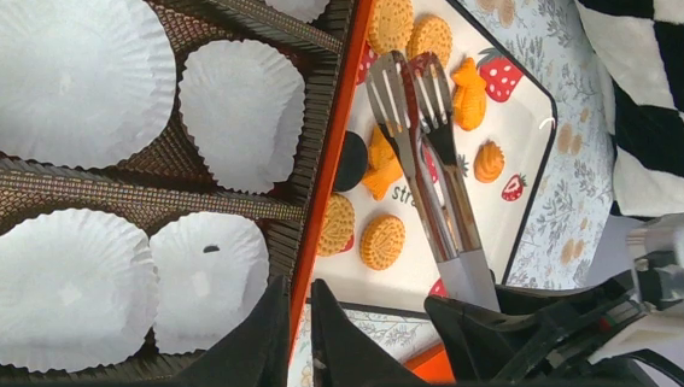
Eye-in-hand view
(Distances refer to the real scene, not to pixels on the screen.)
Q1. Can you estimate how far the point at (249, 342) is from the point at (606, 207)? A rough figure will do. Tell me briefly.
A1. The distance is about 853 mm.

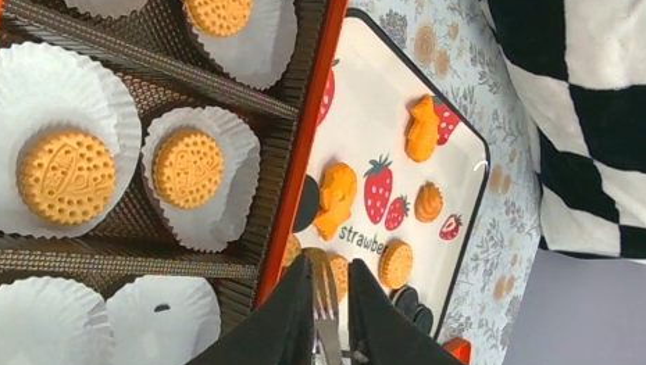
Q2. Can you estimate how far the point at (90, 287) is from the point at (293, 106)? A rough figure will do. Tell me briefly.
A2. The distance is about 163 mm.

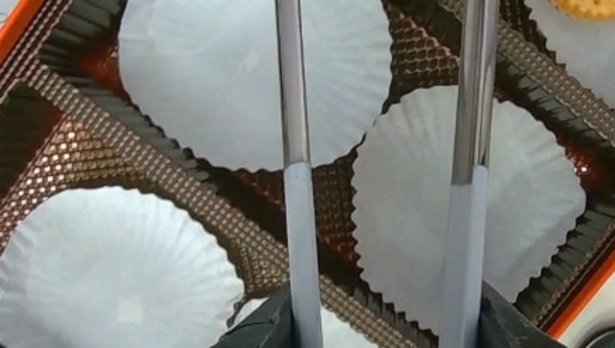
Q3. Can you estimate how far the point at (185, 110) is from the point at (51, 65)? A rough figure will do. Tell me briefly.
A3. The distance is about 47 mm.

